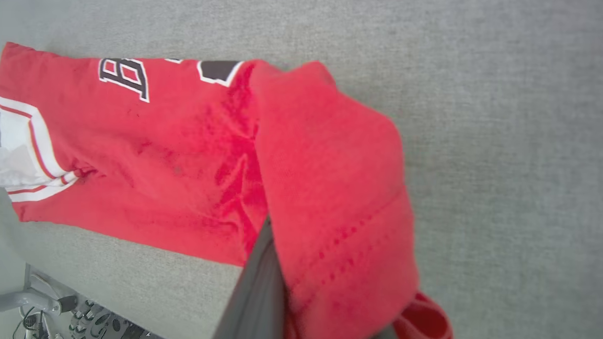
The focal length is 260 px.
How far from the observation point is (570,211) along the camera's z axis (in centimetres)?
10.7

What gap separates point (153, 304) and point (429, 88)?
0.251 metres

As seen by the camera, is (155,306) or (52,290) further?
(52,290)

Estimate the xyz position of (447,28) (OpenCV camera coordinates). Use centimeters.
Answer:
(7.4, -7.1, 12.7)

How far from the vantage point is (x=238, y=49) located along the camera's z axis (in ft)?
0.551

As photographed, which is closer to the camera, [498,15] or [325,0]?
[498,15]

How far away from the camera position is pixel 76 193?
0.219 metres

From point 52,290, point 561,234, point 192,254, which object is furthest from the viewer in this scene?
point 52,290

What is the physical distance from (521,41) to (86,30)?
34.4cm

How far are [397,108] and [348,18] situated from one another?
6.0cm

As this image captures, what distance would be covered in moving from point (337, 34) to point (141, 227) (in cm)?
19.3

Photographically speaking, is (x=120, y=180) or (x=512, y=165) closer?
(x=512, y=165)

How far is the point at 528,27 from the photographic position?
0.115 metres

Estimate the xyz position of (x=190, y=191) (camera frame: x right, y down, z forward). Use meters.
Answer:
(-0.070, 0.014, 0.162)

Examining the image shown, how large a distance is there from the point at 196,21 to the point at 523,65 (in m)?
0.201

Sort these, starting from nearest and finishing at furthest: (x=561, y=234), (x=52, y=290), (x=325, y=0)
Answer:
(x=561, y=234), (x=325, y=0), (x=52, y=290)

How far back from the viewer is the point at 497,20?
119 millimetres

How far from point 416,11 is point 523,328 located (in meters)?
0.165

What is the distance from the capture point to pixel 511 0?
0.386 feet

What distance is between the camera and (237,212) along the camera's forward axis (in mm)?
154

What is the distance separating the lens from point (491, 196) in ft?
0.386

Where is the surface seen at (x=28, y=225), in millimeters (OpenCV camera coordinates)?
(-311, 64, 276)

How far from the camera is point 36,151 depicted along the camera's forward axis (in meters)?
0.227
